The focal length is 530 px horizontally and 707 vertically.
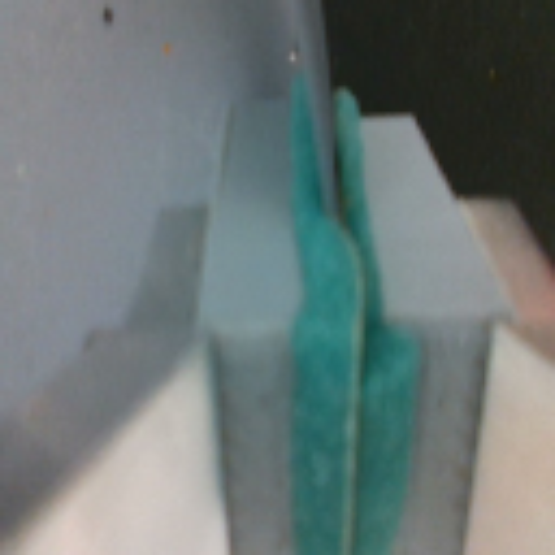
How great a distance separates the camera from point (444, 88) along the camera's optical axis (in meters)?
0.181

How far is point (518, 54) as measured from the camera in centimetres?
17.6

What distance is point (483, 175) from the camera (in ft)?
0.623

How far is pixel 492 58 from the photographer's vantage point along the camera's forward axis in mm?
177

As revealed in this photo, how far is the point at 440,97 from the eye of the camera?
182mm

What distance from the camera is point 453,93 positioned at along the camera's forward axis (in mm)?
181

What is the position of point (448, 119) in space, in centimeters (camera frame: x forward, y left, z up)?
(18.4, -6.0, 4.2)

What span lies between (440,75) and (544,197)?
2.03 inches

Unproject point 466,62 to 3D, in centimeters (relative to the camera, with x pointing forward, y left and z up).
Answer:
(17.8, -6.3, 5.5)

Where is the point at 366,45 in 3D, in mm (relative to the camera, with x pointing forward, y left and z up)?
(177, -30, 59)

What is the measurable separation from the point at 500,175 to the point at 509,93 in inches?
0.85

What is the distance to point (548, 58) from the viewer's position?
0.176 metres

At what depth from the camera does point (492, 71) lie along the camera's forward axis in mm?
179

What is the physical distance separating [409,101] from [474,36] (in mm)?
25

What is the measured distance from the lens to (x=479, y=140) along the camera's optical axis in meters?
0.186

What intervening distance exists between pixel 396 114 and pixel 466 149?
0.087 ft
